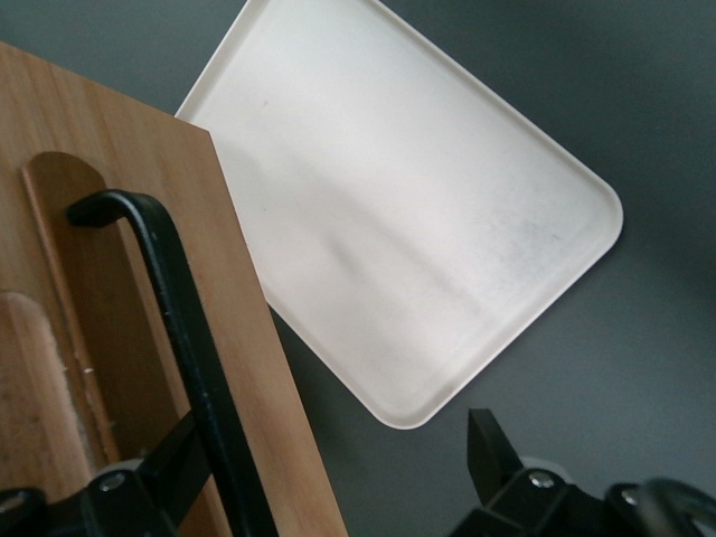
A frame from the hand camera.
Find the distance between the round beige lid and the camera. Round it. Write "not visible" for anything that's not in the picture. not visible
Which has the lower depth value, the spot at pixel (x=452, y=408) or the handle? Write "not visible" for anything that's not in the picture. the handle
